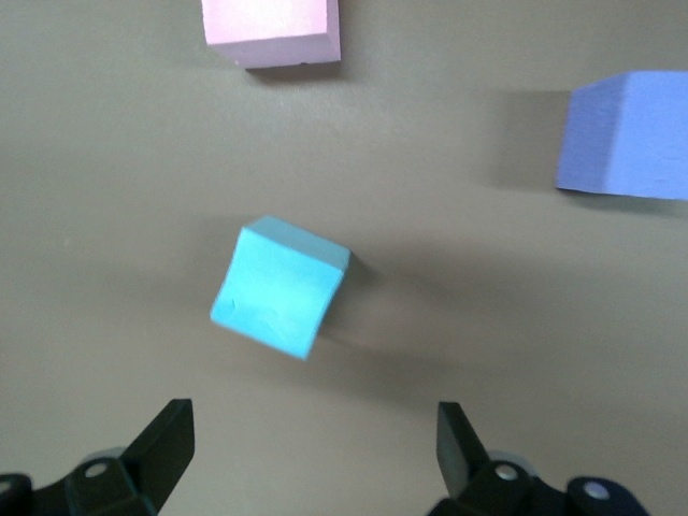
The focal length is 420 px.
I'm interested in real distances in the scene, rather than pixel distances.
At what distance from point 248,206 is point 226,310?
0.083 metres

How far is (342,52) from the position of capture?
0.265 m

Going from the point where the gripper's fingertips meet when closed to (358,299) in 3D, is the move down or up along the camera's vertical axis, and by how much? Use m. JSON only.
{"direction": "up", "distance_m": 0.031}

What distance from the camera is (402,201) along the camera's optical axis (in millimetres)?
282

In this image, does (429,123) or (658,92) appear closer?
(658,92)

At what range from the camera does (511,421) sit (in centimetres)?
31.0

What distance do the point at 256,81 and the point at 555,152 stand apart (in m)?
0.200

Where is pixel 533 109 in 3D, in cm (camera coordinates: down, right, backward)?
(-9.6, 11.9, -26.2)

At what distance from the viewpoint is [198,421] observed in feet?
1.095

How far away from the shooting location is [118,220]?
0.991ft

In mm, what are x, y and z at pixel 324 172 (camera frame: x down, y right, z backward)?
(-59, -15, -283)

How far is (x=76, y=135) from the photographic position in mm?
291

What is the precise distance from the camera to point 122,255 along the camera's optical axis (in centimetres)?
30.8

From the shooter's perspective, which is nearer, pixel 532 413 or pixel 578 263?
pixel 578 263

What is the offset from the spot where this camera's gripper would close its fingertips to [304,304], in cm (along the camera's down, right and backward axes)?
(-3.4, -1.3, -7.5)

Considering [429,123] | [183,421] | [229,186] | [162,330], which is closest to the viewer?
[183,421]

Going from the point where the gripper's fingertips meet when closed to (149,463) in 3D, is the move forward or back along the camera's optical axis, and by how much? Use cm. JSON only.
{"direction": "back", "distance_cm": 4.7}

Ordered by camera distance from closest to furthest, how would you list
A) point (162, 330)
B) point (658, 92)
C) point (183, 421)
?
point (183, 421) < point (658, 92) < point (162, 330)

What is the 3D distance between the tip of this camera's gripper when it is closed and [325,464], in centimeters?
19.9

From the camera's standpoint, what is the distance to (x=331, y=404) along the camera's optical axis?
12.61 inches

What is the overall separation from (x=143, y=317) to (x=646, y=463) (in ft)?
1.298

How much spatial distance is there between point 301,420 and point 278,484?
0.064 metres

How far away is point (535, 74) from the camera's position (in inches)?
10.14

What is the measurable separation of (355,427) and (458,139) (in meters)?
0.225

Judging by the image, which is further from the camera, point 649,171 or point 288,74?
point 288,74

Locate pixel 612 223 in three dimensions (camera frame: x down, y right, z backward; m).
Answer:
(-0.024, 0.175, -0.272)

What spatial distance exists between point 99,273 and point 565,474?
38.8 cm
